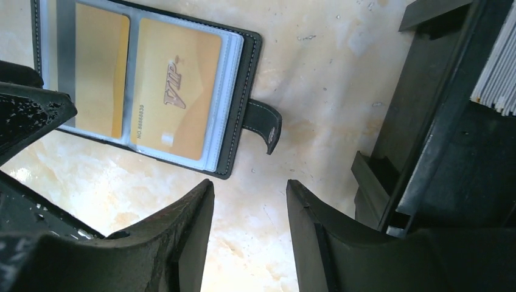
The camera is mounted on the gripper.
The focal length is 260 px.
Is the gold card at column 177, row 50 inside a full-height crop that spans from the image's right edge to the gripper? Answer: no
Which of the image's two halves, right or left, should you print if you want the gold card at column 177, row 50 in the print? Answer: left
